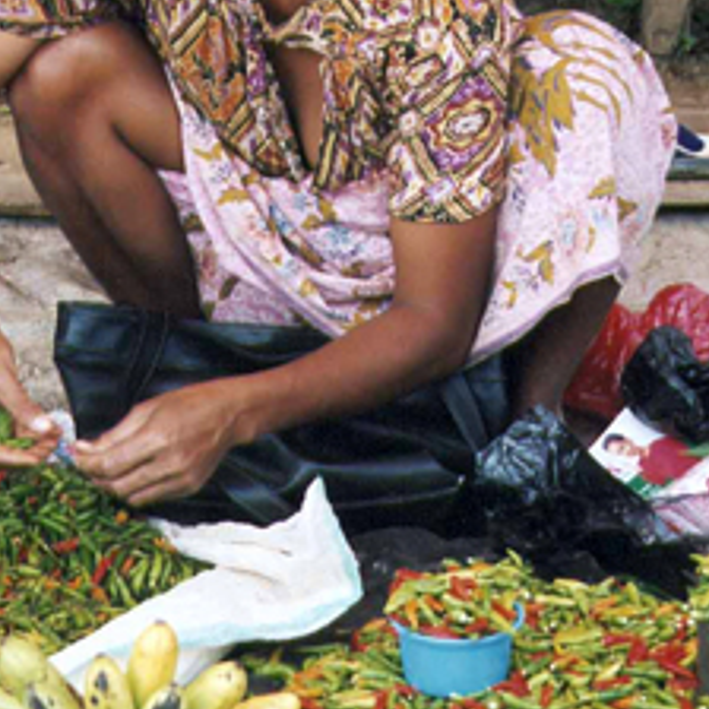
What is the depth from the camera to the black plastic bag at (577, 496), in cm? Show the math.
Opposite edges: (510, 424), (683, 594)
Actual size parallel to the image plane ~ 36.3 cm
Size in pixels = sqrt((683 - 510)**2 + (594 - 424)**2) = 243 px
Focal length ~ 2070 px
Distance = focal length * actual size / size in pixels = 2070 * 36.3 / 243 = 309.2 cm
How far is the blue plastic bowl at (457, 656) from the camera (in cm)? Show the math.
Opposite edges: (395, 633), (520, 622)
Actual size parallel to the image plane ~ 16.2 cm
Size in pixels = sqrt((520 - 395)**2 + (633 - 622)**2) = 125 px
Distance = focal length * actual size / size in pixels = 2070 * 16.2 / 125 = 268.3 cm
